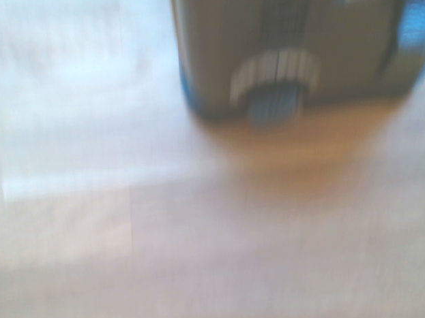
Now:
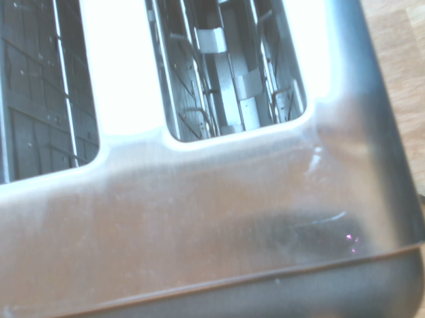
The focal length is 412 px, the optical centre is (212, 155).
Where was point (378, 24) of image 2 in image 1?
out of view
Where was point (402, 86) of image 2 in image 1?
out of view
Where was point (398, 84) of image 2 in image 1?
out of view
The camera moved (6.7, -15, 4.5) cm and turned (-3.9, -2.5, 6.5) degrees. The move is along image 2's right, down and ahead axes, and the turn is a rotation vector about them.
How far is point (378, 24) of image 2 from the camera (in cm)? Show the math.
In image 1: out of view, so can't triangulate
Depth by eye ≈ 32.3 cm
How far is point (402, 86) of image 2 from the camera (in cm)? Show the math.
In image 1: out of view, so can't triangulate
Depth by eye ≈ 31.3 cm
